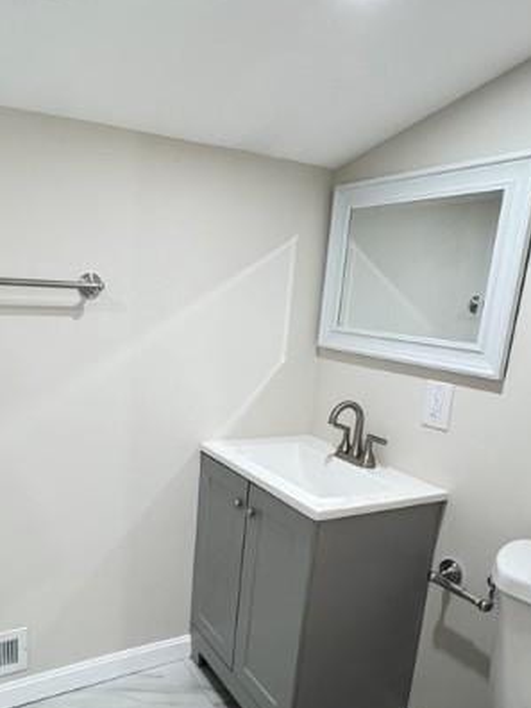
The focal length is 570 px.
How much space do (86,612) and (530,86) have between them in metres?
2.00

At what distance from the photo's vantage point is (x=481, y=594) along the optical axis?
1.64 metres

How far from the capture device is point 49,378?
166cm

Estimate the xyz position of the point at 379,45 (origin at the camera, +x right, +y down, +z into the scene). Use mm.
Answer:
(250, -708, 1494)

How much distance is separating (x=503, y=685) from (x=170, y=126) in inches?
67.2

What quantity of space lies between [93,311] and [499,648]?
1397 millimetres

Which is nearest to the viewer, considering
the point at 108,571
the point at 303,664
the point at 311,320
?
the point at 303,664

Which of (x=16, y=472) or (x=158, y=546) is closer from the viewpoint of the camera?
(x=16, y=472)

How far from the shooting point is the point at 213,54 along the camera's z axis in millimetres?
1459

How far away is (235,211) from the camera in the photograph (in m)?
1.96

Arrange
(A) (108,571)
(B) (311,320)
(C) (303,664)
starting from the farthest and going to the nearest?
(B) (311,320), (A) (108,571), (C) (303,664)

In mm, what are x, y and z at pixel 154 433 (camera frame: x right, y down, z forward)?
(-385, 280, 1892)

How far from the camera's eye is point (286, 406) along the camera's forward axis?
219 centimetres

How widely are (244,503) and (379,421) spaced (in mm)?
540

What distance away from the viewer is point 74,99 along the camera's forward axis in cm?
154

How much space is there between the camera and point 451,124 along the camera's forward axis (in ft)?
5.88

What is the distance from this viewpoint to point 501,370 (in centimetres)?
161

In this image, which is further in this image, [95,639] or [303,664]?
[95,639]

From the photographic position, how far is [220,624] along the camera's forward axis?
1.89 metres

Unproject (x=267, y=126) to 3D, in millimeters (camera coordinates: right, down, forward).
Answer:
(-13, -659, 1806)

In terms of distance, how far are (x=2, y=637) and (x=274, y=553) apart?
37.1 inches

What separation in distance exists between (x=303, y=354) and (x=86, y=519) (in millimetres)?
990

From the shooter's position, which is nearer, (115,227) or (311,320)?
(115,227)
